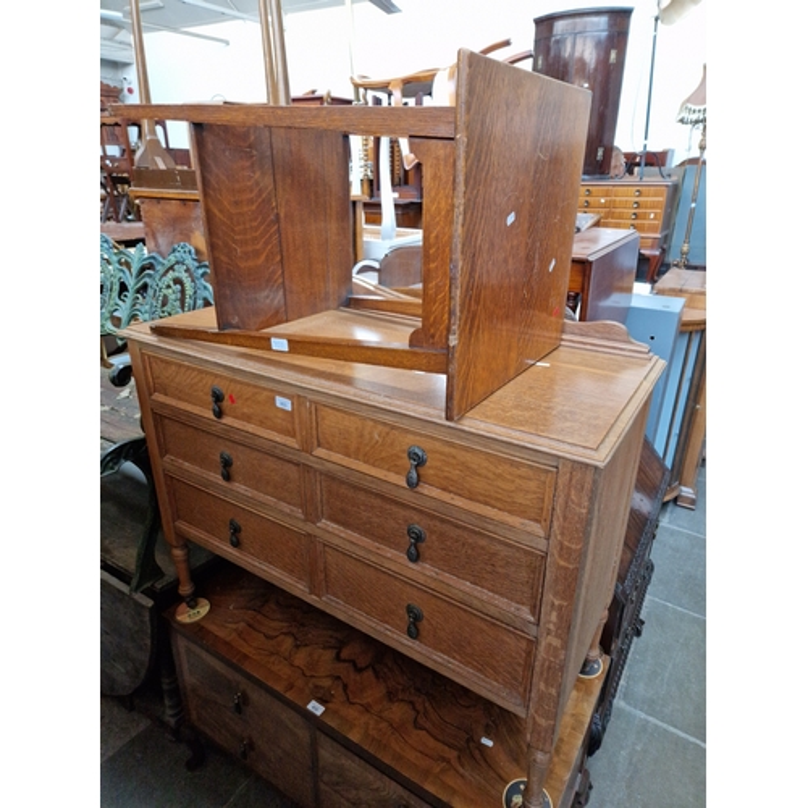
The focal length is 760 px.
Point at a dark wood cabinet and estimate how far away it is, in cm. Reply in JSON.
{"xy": [589, 68], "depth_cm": 382.5}
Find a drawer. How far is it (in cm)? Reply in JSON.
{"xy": [440, 467], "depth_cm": 142.7}
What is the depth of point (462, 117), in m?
1.200
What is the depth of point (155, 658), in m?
2.157
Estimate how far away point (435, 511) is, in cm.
145.8
